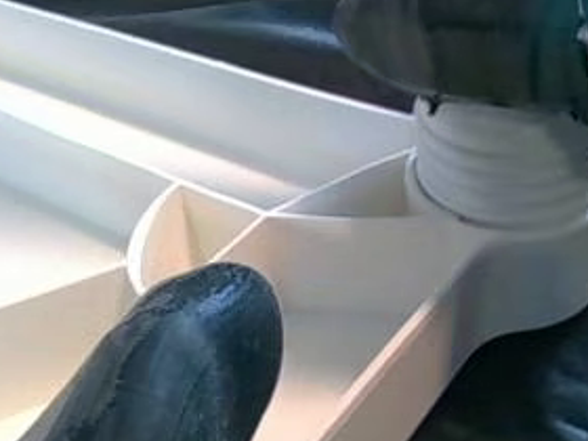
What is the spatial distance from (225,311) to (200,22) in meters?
0.302

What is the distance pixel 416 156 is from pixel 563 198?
3.8 centimetres

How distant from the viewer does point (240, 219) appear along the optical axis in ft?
0.711

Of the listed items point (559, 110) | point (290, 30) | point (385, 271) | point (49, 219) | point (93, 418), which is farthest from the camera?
point (290, 30)

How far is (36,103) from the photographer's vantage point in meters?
0.330

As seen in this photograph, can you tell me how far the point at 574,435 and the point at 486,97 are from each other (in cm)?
7.7

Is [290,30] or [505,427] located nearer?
[505,427]

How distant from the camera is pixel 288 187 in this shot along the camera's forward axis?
0.873ft

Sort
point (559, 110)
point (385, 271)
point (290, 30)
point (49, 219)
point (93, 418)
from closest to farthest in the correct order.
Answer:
point (93, 418)
point (559, 110)
point (385, 271)
point (49, 219)
point (290, 30)

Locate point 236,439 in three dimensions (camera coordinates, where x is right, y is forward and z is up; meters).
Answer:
(-0.006, 0.087, -0.022)

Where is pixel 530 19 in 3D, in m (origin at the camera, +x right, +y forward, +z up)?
(0.043, 0.150, 0.036)

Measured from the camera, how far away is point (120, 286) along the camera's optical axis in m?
0.218

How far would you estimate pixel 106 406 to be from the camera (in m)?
0.070

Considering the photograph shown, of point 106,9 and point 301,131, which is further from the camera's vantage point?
point 106,9

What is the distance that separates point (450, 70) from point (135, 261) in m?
0.090

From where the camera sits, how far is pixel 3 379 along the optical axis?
21.4 cm

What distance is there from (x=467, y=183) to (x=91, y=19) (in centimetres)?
25.0

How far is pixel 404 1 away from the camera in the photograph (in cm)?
16.9

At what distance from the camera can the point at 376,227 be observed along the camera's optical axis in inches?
8.03

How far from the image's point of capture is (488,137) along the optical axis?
0.184 m

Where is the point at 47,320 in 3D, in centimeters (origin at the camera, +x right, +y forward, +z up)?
(-5.9, 21.6, -2.4)

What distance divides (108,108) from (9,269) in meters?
0.086
